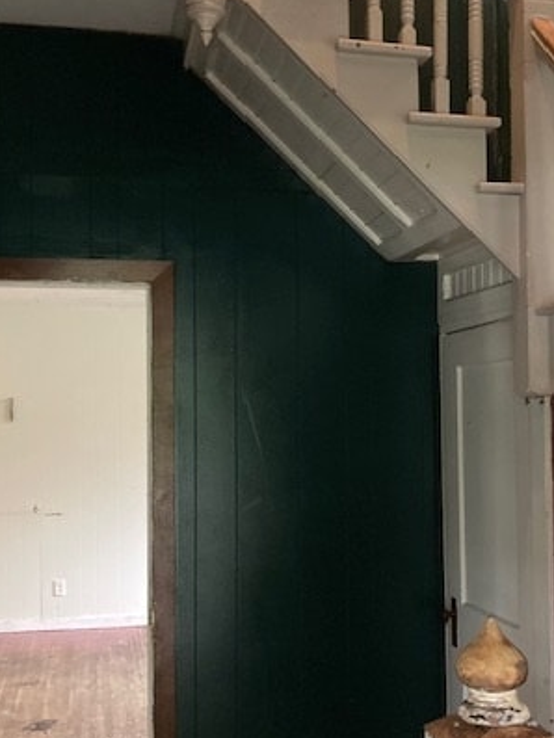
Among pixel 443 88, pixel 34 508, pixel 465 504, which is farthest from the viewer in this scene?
pixel 34 508

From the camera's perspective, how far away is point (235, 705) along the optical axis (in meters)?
3.14

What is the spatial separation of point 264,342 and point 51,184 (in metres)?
0.88

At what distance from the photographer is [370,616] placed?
10.6 ft

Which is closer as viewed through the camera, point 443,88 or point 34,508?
point 443,88

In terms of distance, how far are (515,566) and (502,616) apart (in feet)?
0.65

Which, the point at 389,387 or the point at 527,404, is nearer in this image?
the point at 527,404

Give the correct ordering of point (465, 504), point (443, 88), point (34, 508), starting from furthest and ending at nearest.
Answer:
point (34, 508) → point (465, 504) → point (443, 88)

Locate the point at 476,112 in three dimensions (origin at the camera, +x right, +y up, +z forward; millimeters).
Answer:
(555, 710, 2533)

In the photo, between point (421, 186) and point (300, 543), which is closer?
point (421, 186)

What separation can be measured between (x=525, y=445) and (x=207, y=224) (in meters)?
1.31

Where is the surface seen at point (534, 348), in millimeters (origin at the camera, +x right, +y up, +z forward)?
(728, 58, 2559)

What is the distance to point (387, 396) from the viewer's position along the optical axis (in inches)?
129

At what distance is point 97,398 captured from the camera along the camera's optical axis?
22.9ft

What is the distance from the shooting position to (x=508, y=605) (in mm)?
2868

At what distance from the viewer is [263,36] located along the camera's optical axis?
256cm

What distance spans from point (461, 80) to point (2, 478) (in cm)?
481

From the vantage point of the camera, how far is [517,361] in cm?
262

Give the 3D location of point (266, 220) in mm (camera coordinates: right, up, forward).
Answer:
(-34, 520, 3225)

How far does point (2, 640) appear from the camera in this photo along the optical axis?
6587 mm

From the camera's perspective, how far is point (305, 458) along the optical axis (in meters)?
3.22

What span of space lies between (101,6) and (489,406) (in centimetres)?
175

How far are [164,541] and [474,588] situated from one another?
3.51 ft
